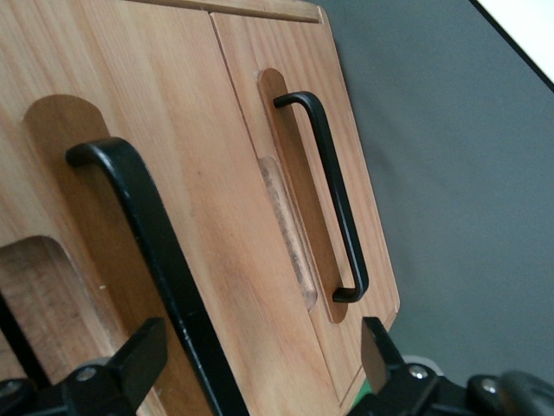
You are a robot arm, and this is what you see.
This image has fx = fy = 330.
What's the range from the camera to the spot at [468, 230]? Maybe 32.1 cm.
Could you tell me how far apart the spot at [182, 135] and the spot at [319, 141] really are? Best guess: 9.5 cm.
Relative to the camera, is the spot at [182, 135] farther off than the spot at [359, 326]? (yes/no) No.
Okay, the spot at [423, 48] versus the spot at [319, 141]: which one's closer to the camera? The spot at [319, 141] is closer to the camera.
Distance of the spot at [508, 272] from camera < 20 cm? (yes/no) No.
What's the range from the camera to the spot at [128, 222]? About 11.7 cm.
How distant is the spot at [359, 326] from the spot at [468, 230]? Just about 14.1 cm.
